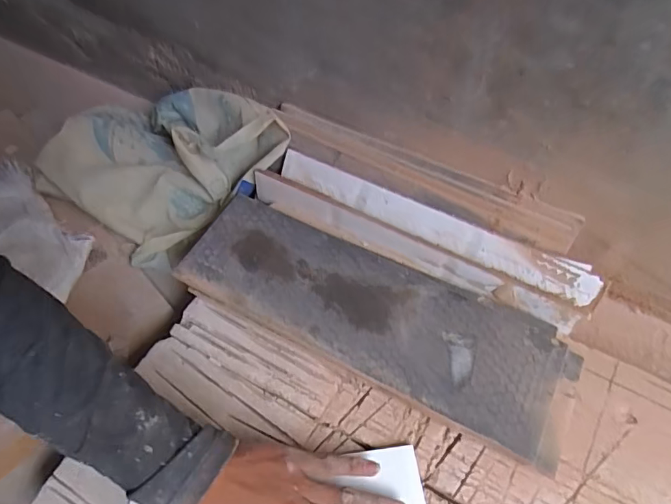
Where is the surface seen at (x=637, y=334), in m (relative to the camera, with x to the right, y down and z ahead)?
(0.371, 0.101, 0.585)

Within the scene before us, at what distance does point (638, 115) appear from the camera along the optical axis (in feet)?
1.369

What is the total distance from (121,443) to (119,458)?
11mm

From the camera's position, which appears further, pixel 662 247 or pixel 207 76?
pixel 207 76

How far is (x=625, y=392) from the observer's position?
47.4cm

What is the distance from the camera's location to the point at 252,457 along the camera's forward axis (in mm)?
378

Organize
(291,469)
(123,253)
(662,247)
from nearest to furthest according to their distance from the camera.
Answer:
1. (291,469)
2. (662,247)
3. (123,253)

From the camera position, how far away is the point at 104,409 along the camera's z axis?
326 millimetres

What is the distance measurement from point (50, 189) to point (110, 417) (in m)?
0.428

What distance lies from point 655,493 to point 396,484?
0.764 ft

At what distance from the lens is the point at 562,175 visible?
19.96 inches

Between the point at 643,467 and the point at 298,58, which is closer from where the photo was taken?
the point at 643,467

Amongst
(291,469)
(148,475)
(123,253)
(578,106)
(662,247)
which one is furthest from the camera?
(123,253)

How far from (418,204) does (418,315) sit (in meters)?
0.141

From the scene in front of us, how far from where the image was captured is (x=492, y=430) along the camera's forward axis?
0.426 m

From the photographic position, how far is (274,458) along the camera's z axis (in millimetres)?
388

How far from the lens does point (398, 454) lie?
1.410 feet

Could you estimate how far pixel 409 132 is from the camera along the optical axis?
0.567 meters

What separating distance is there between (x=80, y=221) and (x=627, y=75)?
63.3 cm

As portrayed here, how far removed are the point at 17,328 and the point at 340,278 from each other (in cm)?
29.1

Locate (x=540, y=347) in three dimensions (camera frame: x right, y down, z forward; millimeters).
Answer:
(202, 94, 471)

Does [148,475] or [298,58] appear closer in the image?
[148,475]

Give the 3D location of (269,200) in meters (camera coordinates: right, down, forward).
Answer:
(-0.082, -0.065, 0.596)
